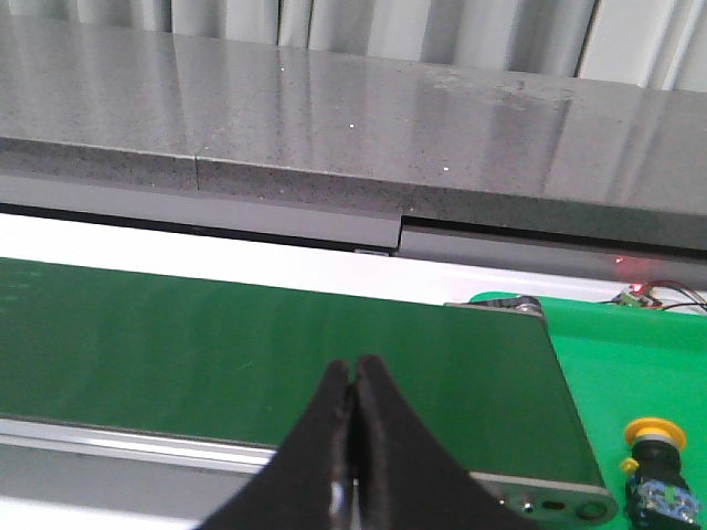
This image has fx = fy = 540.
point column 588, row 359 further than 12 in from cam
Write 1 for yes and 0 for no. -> 1
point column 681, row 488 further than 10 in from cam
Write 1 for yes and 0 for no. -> 1
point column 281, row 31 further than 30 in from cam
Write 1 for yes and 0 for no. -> 1
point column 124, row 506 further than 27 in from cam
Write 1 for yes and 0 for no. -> 0
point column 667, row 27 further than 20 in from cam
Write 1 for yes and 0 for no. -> 1
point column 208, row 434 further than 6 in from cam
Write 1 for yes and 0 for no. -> 1
